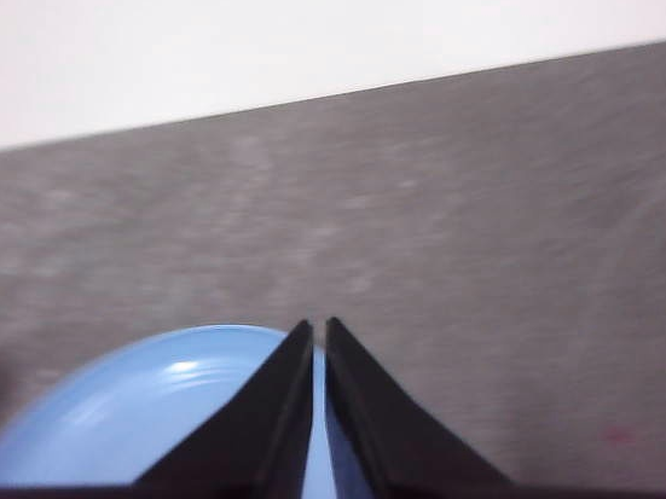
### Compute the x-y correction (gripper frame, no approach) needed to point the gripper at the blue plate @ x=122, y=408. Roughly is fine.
112 millimeters to the left, 149 millimeters down

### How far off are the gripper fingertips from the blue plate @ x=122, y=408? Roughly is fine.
Around 237 millimeters

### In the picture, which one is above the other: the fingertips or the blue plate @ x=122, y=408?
The fingertips

